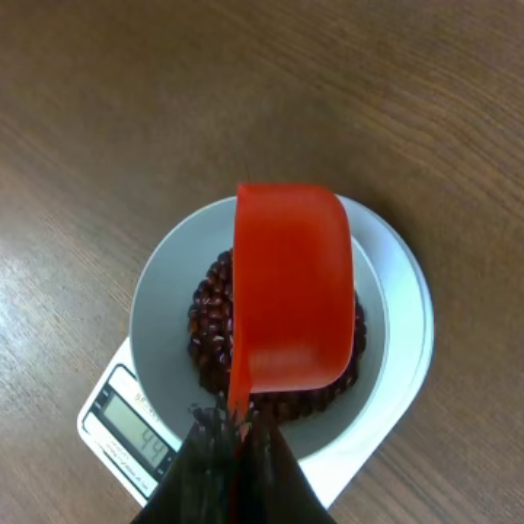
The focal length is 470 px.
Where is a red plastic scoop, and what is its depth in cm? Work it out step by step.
Pixel: (294, 271)
Edge pixels: (290, 389), (296, 185)
Size in the image = sqrt((296 - 290)^2 + (389 - 185)^2) = 204 px
Real size: about 5.3 cm
Distance = focal length * real size / size in the image = 470 * 5.3 / 204 = 12.2 cm
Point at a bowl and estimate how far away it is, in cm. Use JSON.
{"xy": [200, 237], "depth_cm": 23.8}
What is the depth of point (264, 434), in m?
0.080
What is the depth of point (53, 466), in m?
0.333
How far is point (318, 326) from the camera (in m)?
0.117
